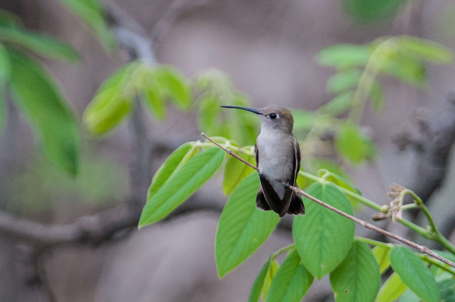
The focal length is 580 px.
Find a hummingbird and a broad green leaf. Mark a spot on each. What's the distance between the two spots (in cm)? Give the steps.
Hummingbird: pixel (277, 160), depth ≈ 34.5 cm
Broad green leaf: pixel (46, 111), depth ≈ 40.5 cm
Difference across the image ≈ 16.1 cm
Depth difference = 40.5 - 34.5 = 6.0 cm
Total distance = √(difference across the image² + depth difference²) = √(16.1² + 6.0²) = 17.2 cm
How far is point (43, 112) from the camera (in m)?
0.404
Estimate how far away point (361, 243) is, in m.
0.299
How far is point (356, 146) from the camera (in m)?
0.545
